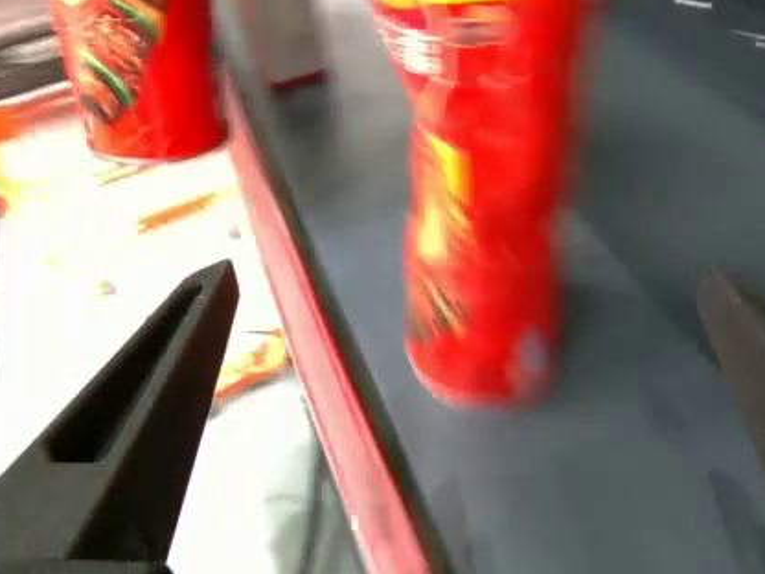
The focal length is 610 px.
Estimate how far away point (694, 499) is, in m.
0.24
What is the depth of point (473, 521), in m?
0.23
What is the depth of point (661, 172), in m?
0.35
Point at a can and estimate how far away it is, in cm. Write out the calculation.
Pixel: (131, 15)
Opposite edges: (66, 71), (210, 50)
Span in the image = sqrt((210 - 66)^2 + (71 - 50)^2) = 146 px
Real span ≈ 6.2 cm
Distance = focal length * real span / span in the image = 610 * 6.2 / 146 = 25.9 cm
